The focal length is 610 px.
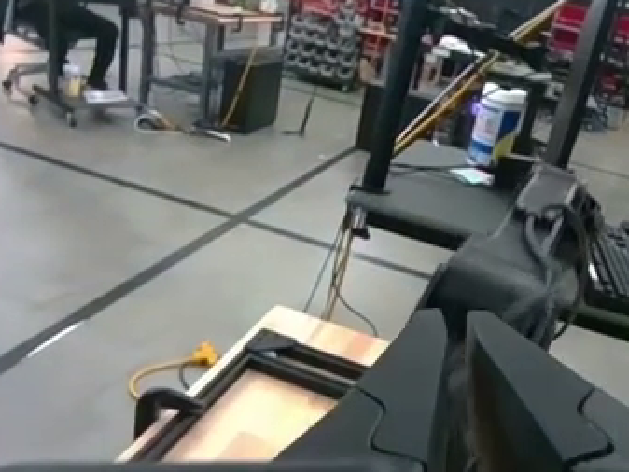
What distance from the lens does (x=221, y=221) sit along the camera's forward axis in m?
3.324

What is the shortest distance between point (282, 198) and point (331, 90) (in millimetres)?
2720

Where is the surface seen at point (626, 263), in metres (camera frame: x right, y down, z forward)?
(0.620, 0.056, 1.128)

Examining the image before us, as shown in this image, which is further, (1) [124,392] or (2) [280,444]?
(1) [124,392]

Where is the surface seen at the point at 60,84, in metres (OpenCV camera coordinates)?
(-1.718, -1.041, 4.421)

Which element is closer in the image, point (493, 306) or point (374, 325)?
point (493, 306)

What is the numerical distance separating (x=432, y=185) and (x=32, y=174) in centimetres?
286.6

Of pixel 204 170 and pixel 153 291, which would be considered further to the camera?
pixel 204 170

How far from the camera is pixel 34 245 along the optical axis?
2.845m

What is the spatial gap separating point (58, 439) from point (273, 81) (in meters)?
3.476

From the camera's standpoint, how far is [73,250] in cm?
283.9

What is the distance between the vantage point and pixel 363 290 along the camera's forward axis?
8.907ft

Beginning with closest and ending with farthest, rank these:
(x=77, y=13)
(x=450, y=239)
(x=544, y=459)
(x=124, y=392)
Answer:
(x=544, y=459) → (x=450, y=239) → (x=124, y=392) → (x=77, y=13)

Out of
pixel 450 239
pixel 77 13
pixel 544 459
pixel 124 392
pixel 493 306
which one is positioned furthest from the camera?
pixel 77 13

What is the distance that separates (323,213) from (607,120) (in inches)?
116.87

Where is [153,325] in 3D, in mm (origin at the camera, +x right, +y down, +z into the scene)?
(-597, 340, 2411)

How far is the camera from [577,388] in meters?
0.070

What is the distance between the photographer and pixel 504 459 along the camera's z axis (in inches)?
2.99

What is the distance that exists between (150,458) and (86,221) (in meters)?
2.565

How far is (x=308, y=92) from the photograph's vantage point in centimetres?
600.5

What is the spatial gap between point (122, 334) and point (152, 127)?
2.529 meters

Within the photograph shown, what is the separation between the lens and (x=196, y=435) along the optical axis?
78.3 centimetres

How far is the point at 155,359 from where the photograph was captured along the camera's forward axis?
222.7 centimetres
